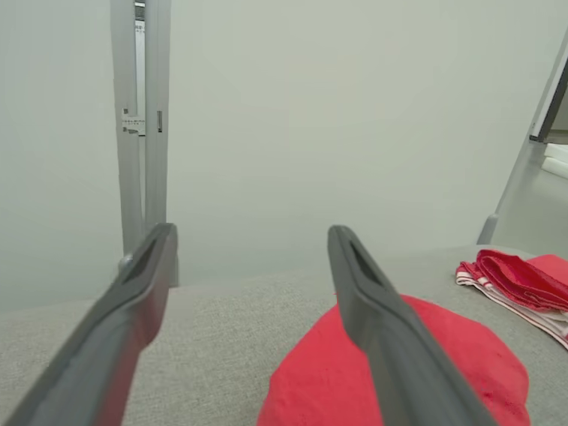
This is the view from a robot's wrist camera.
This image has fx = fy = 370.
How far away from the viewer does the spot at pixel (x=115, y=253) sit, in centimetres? Close to 62.7 centimetres.
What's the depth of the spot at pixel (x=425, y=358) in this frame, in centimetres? About 7.0 centimetres.
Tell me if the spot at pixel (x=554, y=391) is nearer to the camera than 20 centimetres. no
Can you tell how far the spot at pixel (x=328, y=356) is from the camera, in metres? Estimated at 0.229 metres.
